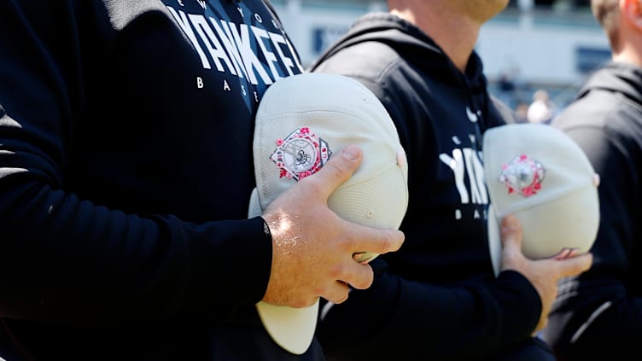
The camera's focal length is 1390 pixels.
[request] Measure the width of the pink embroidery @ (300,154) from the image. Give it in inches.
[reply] Somewhere near 2 inches.
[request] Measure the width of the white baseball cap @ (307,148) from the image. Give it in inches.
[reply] Somewhere near 6 inches.
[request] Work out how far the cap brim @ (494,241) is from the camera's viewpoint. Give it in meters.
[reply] Looks like 1.83 meters.
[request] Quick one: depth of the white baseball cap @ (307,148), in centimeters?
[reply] Close to 131 centimeters.
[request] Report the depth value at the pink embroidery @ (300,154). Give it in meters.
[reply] 1.30 meters from the camera.
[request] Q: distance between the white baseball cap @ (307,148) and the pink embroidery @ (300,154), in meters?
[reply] About 0.01 meters apart.
